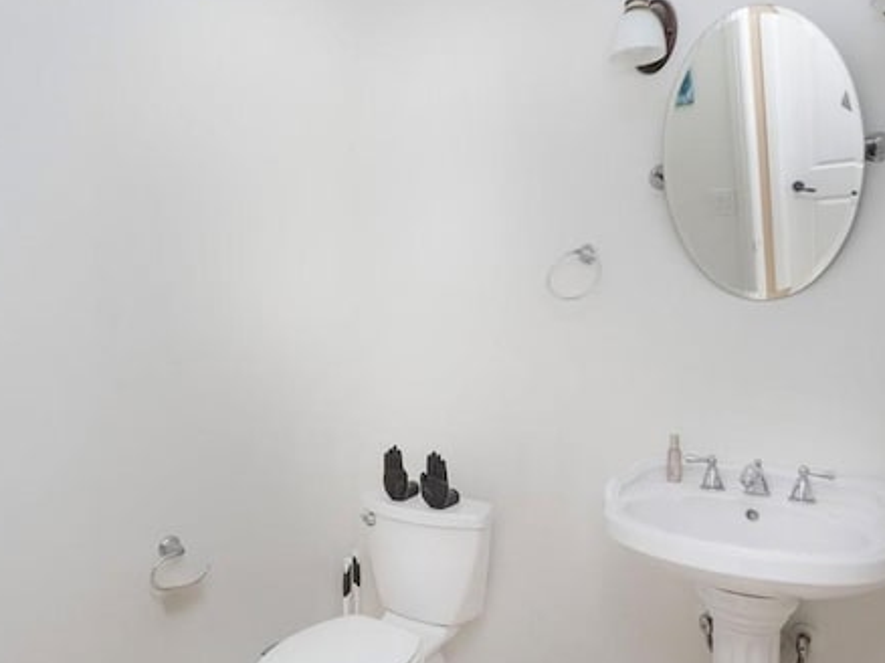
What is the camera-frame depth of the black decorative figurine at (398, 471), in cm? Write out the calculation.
Edges: (385, 450), (411, 498)
Real span across the line of sight: about 16.1 cm
Span in pixels = sqrt((411 - 385)^2 + (498 - 450)^2) = 55 px
Focal length: about 650 px
Distance from the camera = focal length * real span / span in pixels = 650 * 16.1 / 55 = 190.3 cm
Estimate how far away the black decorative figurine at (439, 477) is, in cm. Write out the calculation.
Edges: (428, 454), (450, 507)
Real span across the line of sight: about 16.7 cm
Span in pixels = sqrt((450 - 428)^2 + (507 - 454)^2) = 57 px
Distance from the camera = focal length * real span / span in pixels = 650 * 16.7 / 57 = 190.4 cm
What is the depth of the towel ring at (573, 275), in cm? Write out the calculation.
Edges: (577, 246), (576, 300)
Real span across the line of sight: about 15.0 cm
Span in pixels = sqrt((577 - 576)^2 + (300 - 246)^2) = 54 px
Distance from the camera = focal length * real span / span in pixels = 650 * 15.0 / 54 = 180.6 cm
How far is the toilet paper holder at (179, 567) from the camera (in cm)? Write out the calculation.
Edges: (150, 571), (208, 571)
Real span across the line of sight: about 15.3 cm
Span in pixels = 208 - 150 = 58 px
Distance from the camera = focal length * real span / span in pixels = 650 * 15.3 / 58 = 171.5 cm
